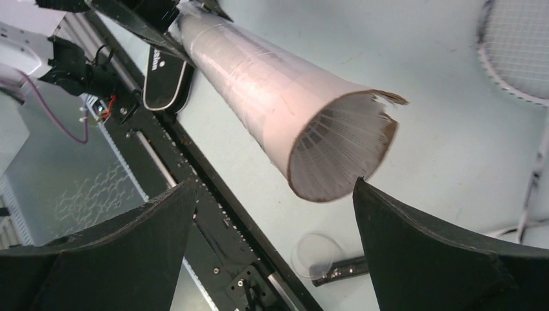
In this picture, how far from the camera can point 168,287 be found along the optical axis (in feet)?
0.37

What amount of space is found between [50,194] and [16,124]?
9.46 inches

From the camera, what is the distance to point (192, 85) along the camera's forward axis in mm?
556

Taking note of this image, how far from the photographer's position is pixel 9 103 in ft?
2.50

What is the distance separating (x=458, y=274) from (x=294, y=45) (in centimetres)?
47.4

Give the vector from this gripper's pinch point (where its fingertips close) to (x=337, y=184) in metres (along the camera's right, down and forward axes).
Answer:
(0.036, -0.001, 0.009)

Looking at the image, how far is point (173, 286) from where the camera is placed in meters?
0.12

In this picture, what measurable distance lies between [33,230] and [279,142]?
33.01 inches

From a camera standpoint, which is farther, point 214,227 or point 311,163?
point 214,227

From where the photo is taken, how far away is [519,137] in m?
0.35

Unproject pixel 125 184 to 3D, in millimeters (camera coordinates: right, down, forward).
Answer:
(-321, 62, 588)

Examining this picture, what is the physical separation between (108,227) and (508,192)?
43.3 cm

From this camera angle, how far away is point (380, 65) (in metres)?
0.42

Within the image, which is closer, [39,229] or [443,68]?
[443,68]

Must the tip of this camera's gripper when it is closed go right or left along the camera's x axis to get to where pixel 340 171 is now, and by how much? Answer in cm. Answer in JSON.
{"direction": "right", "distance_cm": 3.9}

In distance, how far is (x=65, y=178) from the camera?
0.67 m

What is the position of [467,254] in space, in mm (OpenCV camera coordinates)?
(43, 22, 62)

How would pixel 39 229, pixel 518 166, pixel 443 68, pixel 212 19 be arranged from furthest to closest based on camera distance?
1. pixel 39 229
2. pixel 443 68
3. pixel 518 166
4. pixel 212 19

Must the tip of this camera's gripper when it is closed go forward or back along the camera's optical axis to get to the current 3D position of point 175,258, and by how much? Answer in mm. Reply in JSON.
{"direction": "back", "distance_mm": 30}

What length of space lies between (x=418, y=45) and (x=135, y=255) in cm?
45.3

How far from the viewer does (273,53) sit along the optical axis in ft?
0.64

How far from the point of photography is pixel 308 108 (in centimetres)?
12.9

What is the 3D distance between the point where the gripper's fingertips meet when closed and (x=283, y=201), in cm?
31.4

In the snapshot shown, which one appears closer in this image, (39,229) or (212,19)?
(212,19)

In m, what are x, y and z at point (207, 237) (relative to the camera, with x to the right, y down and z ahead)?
(-0.125, 0.147, 0.500)

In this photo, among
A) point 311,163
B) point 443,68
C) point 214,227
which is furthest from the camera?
point 214,227

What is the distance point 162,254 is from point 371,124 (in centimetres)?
12.1
